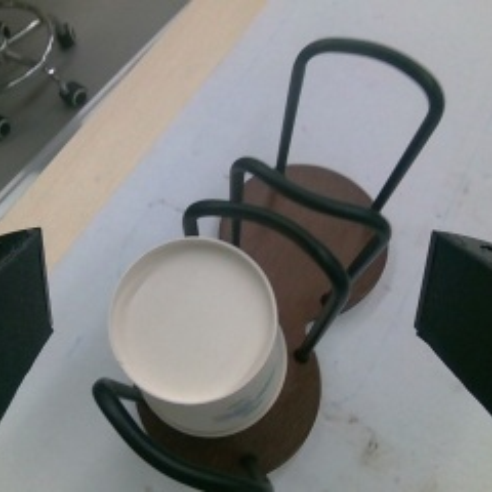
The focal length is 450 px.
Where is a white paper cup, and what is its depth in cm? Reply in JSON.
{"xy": [197, 335], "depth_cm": 14.1}
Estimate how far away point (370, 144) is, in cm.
32.3
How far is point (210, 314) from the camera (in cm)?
14.3
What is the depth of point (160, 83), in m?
0.387
